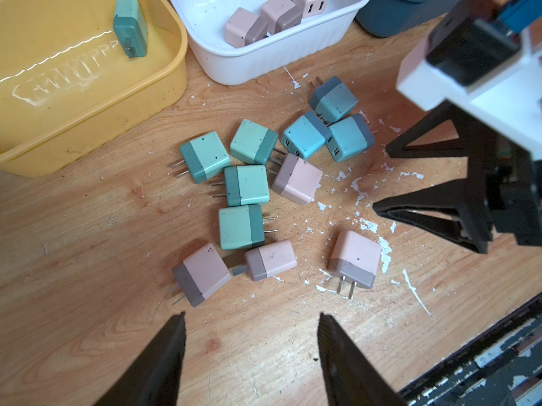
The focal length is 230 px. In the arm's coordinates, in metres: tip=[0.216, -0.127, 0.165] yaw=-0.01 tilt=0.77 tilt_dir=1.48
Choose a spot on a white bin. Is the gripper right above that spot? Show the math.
White bin: at (232, 65)
Spot straight below the gripper: (238, 292)
Error right in the picture ≈ -0.009 m
Error up in the picture ≈ 0.231 m
Picture right, in the arm's axes = (cos(yaw), sin(yaw)) = (cos(-0.01), sin(-0.01)) = (1.000, -0.010)
Picture up, in the arm's axes = (-sin(yaw), cos(yaw)) = (0.010, 1.000)
Move = error right · picture right + error up · picture up = -0.009 · (1.000, -0.010) + 0.231 · (0.010, 1.000) = (-0.007, 0.231) m
New position = tip + move = (0.216, -0.127) + (-0.007, 0.231) = (0.209, 0.104) m
Length of the move = √((-0.007)² + 0.231²) = 0.231 m
Lined up (within 0.02 m)? 0.231 ≥ 0.02, so no
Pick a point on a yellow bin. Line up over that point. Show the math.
Yellow bin: at (34, 88)
Spot straight below the gripper: (238, 292)
Error right in the picture ≈ -0.252 m
Error up in the picture ≈ 0.221 m
Picture right, in the arm's axes = (cos(yaw), sin(yaw)) = (cos(-0.01), sin(-0.01)) = (1.000, -0.010)
Picture up, in the arm's axes = (-sin(yaw), cos(yaw)) = (0.010, 1.000)
Move = error right · picture right + error up · picture up = -0.252 · (1.000, -0.010) + 0.221 · (0.010, 1.000) = (-0.250, 0.224) m
New position = tip + move = (0.216, -0.127) + (-0.250, 0.224) = (-0.034, 0.097) m
Length of the move = √((-0.250)² + 0.224²) = 0.336 m
Lined up before moving (within 0.02 m)? 0.336 ≥ 0.02, so no
